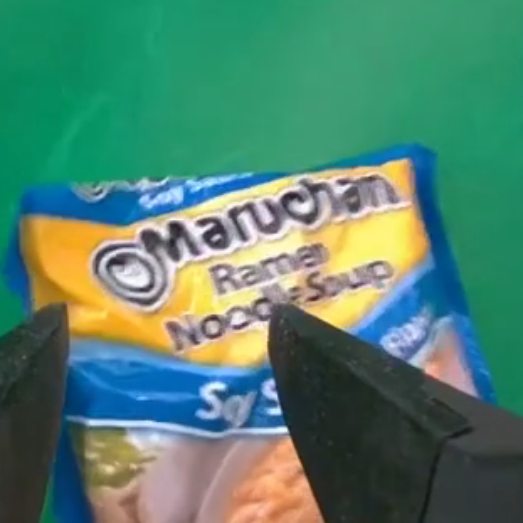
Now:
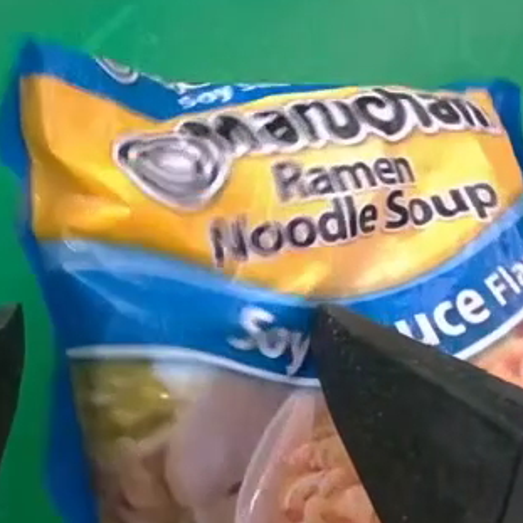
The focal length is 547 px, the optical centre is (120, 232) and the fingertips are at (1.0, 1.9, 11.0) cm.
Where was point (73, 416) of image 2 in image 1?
[74, 465]
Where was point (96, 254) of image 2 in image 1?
[83, 348]
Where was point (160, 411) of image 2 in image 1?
[132, 466]
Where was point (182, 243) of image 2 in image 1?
[146, 336]
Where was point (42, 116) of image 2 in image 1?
[36, 247]
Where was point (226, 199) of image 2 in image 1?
[176, 299]
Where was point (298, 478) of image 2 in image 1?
[241, 508]
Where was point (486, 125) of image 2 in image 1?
[394, 201]
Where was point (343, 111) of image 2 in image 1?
[269, 211]
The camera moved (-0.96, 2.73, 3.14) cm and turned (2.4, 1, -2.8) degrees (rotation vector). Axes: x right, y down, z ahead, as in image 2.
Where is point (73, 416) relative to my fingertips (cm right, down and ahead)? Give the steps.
In image 1: (74, 465)
Lens distortion: small
With the camera's turn undone = (74, 465) rotated by (-2.4, -1, 2.8) degrees = (51, 490)
Parallax in y = 490 - 416 = 74 px
Pixels from centre = 490 - 232 = 258 px
Depth = (focal length * move down - pixels from centre * move ahead) / parallax = (547 * 2.73 - 258 * 3.14) / 74 = (1493.31 - 810.12) / 74 = 683.19 / 74 = 9.2 cm
Right of the camera = (x - centre x) * depth / focal length = (73 - 120) * 9.2 / 547 = -0.8 cm
Down from the camera = (y - centre y) * depth / focal length = (416 - 232) * 9.2 / 547 = 3.1 cm
From the fingertips = (right, down, depth) - fingertips = (-0.8, 3.1, 9.2) - (1.0, 1.9, 11.0) = (-1.8, 1.2, -1.8) cm
Between the fingers? yes
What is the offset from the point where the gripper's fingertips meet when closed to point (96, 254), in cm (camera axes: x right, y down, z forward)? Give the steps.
In image 1: (83, 348)
Lens distortion: small
With the camera's turn undone = (83, 348) rotated by (-2.4, -1, 2.8) degrees = (67, 370)
Parallax in y = 370 - 254 = 116 px
Pixels from centre = 370 - 232 = 138 px
Depth = (focal length * move down - pixels from centre * move ahead) / parallax = (547 * 2.73 - 138 * 3.14) / 116 = (1493.31 - 433.32) / 116 = 1059.99 / 116 = 9.1 cm
Right of the camera = (x - centre x) * depth / focal length = (96 - 120) * 9.1 / 547 = -0.4 cm
Down from the camera = (y - centre y) * depth / focal length = (254 - 232) * 9.1 / 547 = 0.4 cm
From the fingertips = (right, down, depth) - fingertips = (-0.4, 0.4, 9.1) - (1.0, 1.9, 11.0) = (-1.4, -1.5, -1.9) cm
Between the fingers? no
